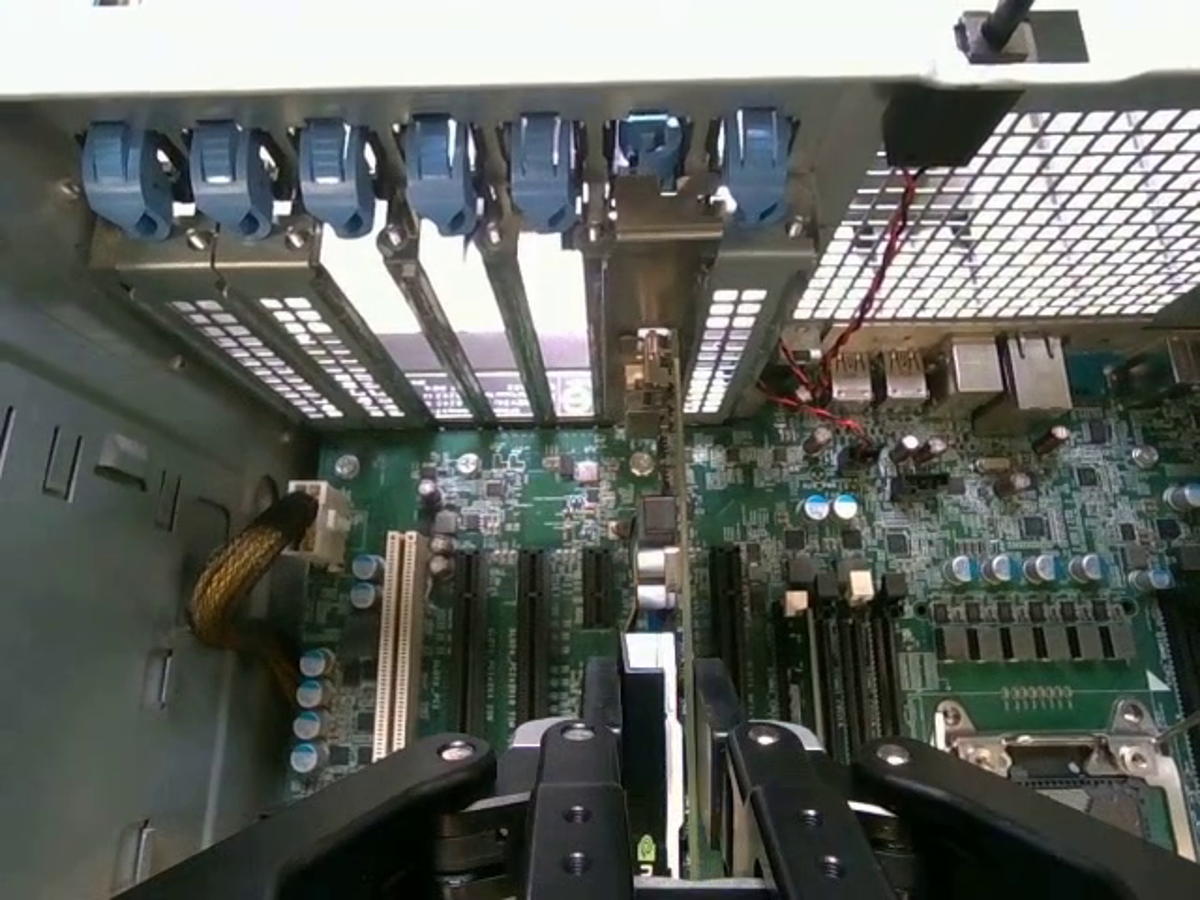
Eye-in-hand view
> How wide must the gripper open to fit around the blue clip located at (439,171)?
0.012 m
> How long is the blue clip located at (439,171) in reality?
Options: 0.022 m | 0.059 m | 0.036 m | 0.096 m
0.022 m
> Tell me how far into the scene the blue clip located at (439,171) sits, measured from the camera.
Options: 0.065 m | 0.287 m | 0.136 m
0.136 m
